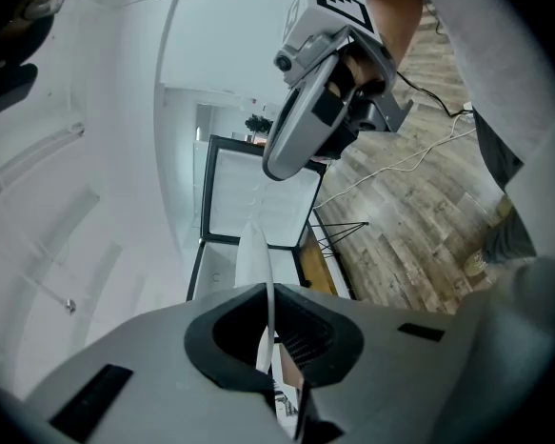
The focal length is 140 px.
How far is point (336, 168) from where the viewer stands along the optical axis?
1772 mm

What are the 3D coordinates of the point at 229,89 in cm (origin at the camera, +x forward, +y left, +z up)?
(139.7, 60.4, 174.9)

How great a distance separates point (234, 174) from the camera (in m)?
0.546

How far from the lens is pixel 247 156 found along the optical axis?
52.0 cm

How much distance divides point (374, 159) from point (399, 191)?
0.446 meters

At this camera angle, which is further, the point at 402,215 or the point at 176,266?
the point at 176,266

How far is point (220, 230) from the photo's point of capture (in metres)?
0.634

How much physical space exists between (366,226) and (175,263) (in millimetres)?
3905

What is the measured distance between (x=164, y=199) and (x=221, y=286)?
2275mm

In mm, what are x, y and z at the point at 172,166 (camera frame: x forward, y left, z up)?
(2755, 2460, 1300)

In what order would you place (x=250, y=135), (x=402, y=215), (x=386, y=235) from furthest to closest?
1. (x=250, y=135)
2. (x=386, y=235)
3. (x=402, y=215)

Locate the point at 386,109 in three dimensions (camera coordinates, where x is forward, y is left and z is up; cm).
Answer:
(10.3, -11.2, 11.2)

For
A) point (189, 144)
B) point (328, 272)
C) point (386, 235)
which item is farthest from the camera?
point (189, 144)

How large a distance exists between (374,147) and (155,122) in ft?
8.680

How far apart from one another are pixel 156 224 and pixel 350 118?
315.2 centimetres

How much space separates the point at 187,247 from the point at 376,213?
4.800 m

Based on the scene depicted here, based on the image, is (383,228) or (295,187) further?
(383,228)

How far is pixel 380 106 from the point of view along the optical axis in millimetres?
101

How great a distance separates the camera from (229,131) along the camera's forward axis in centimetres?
326.5

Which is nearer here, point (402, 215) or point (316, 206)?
point (402, 215)

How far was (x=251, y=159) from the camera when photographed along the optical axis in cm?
53.1

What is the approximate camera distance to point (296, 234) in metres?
0.728

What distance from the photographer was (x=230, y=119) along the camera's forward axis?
10.042 ft
